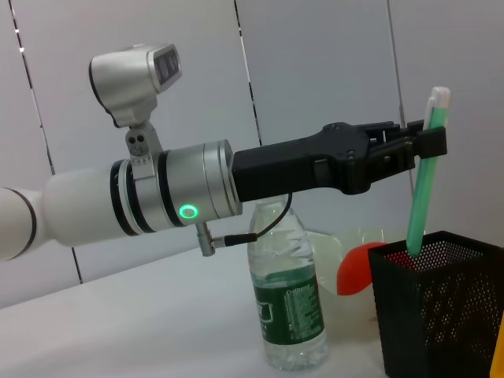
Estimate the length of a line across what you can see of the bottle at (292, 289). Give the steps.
True span ~ 5.5 cm
Endpoints: (256, 296), (317, 285)
Span in pixels = sqrt((317 - 256)**2 + (296 - 285)**2) = 62 px
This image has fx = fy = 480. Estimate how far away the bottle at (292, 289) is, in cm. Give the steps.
Distance = focal length * true span / span in pixels = 480 * 5.5 / 62 = 42.6 cm
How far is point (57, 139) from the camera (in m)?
0.817
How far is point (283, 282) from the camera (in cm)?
41.6
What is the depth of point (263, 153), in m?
0.378
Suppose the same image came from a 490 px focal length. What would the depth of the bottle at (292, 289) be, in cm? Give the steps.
Distance = focal length * true span / span in pixels = 490 * 5.5 / 62 = 43.5 cm
